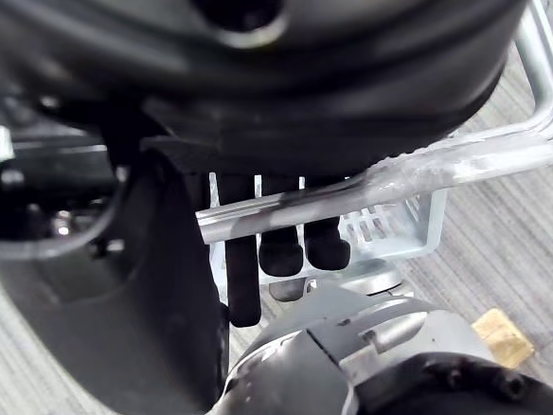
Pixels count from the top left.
Input: the depth at the spot at pixel 310,258 (cm)? Number only.
Output: 13.1
Input: what depth is the spot at pixel 350,206 at
Use cm. Number only.
Output: 10.1
Input: Distance from camera to the spot at pixel 465,243: does it exceed 34 centimeters? Answer yes or no.
Output: yes
Input: Give me the range from the camera to the spot at pixel 115,321. Use cm. Number only.
Output: 5.0
Input: Camera-to-spot at pixel 161,28 range (cm)? Number only.
Output: 4.1
